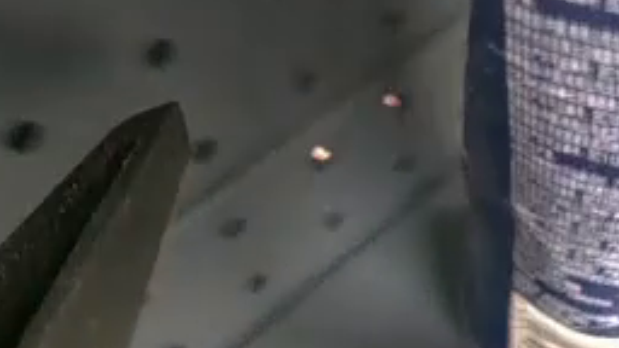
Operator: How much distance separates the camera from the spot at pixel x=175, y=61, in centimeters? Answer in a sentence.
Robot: The spot at pixel x=175, y=61 appears at a camera distance of 14.1 centimeters.
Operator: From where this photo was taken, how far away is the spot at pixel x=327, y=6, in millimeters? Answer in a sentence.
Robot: The spot at pixel x=327, y=6 has a depth from the camera of 157 millimeters.
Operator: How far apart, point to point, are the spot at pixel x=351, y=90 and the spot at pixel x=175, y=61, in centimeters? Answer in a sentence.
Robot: A straight line from the spot at pixel x=351, y=90 to the spot at pixel x=175, y=61 would be 4.7 centimeters long.
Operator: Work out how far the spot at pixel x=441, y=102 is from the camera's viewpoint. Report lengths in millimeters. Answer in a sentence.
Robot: The distance between the lens and the spot at pixel x=441, y=102 is 201 millimeters.
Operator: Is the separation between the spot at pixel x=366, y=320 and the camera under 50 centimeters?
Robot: Yep
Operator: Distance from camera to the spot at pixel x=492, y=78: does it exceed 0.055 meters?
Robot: Yep
